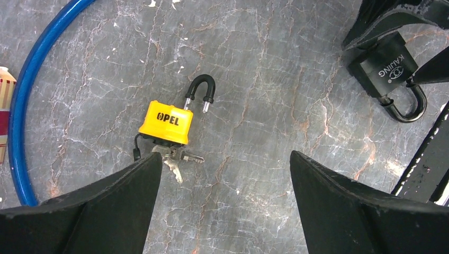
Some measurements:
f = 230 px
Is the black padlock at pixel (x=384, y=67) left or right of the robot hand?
right
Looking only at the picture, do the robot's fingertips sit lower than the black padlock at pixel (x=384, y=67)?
yes
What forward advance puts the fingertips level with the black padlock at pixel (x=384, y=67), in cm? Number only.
12.0
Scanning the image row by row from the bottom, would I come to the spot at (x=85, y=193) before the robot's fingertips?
yes
